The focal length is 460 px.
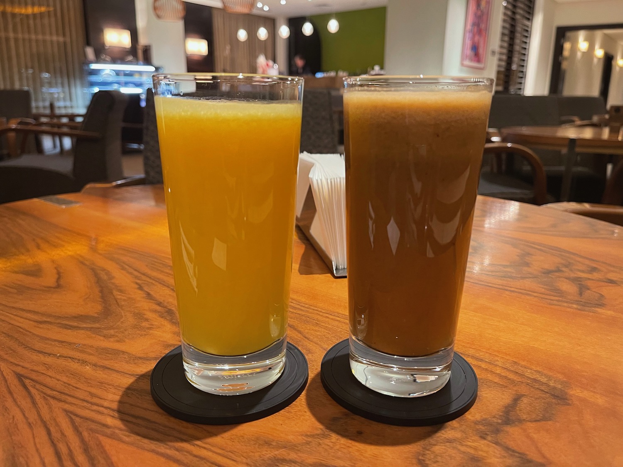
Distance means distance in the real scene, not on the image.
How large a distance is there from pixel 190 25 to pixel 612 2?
7083mm

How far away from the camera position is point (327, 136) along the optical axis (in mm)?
1624

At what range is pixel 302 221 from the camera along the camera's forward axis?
0.74m

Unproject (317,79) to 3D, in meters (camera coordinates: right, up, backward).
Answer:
(0.09, 2.21, -6.62)

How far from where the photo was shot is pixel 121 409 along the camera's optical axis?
31cm

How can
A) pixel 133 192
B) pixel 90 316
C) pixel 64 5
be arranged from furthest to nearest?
pixel 64 5, pixel 133 192, pixel 90 316

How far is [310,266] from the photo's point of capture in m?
0.61

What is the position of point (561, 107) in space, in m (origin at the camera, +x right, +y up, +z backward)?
(2.04, 1.03, -3.79)

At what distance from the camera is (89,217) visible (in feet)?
2.73

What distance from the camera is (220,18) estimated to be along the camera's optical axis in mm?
9289

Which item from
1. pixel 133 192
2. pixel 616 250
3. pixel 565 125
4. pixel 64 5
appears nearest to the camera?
pixel 616 250

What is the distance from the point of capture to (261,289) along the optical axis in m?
0.33

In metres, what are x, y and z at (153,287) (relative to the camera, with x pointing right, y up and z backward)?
(-0.18, -0.06, -0.54)

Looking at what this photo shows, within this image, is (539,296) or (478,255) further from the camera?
(478,255)

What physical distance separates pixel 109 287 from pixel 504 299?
0.45 metres

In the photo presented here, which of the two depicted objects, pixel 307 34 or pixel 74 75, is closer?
pixel 74 75

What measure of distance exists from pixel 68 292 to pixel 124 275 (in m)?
0.07

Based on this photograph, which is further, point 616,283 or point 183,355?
point 616,283

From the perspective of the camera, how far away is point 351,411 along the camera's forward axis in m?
0.31

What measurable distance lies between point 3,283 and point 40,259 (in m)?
0.08

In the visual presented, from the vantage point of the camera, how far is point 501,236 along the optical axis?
738mm

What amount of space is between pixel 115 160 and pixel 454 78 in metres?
2.62

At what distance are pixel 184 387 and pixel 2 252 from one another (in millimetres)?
480
